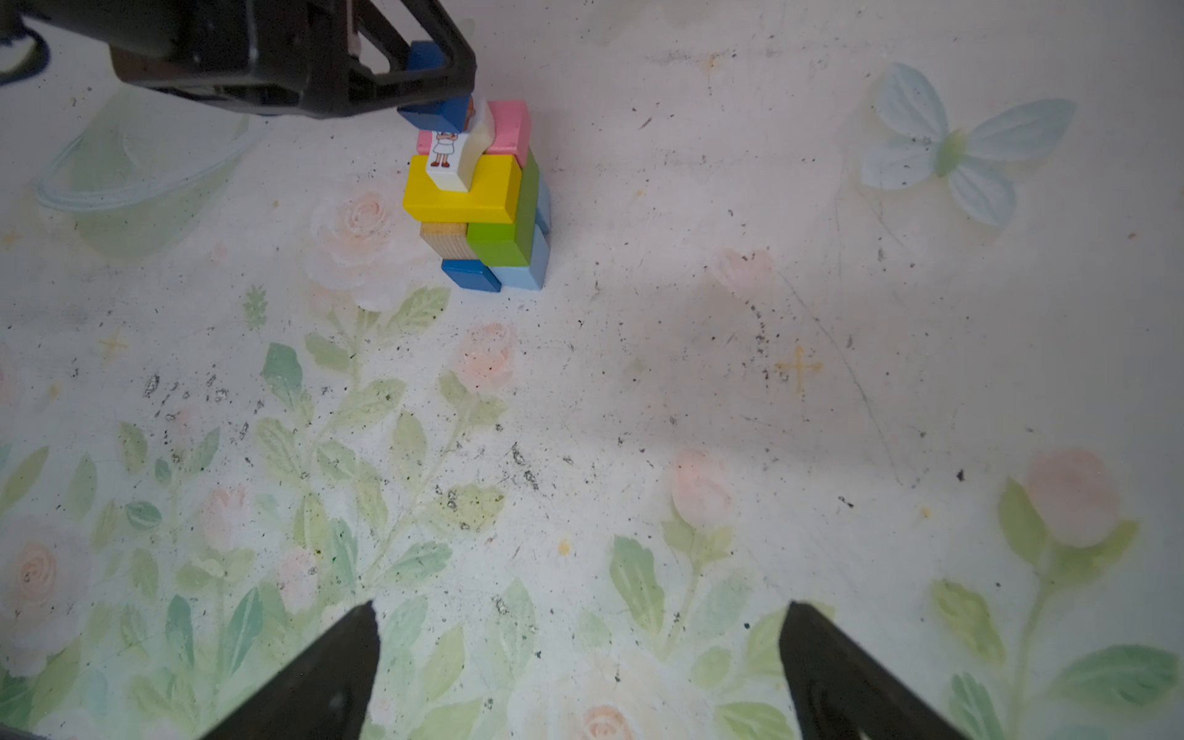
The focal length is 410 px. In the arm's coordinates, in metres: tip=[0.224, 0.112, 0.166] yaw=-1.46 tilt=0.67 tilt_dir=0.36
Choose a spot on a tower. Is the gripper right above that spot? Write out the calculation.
Tower: pixel (476, 199)
Where the gripper would land: (629, 530)
Offset right in the image: about -0.070 m
Offset up in the image: about 0.166 m
Image right, in the arm's axes = (cos(yaw), sin(yaw)) = (cos(-1.46), sin(-1.46)) = (0.111, -0.994)
Image up, in the arm's axes = (-sin(yaw), cos(yaw)) = (0.994, 0.111)
Move = offset right * image right + offset up * image up = -0.070 * (0.111, -0.994) + 0.166 * (0.994, 0.111) = (0.157, 0.088) m
Goal = tip + move = (0.224, 0.112) + (0.157, 0.088) = (0.381, 0.200) m
Distance to move = sqrt(0.157^2 + 0.088^2) = 0.180 m
Lined up (within 0.02 m)? 0.180 >= 0.02, so no
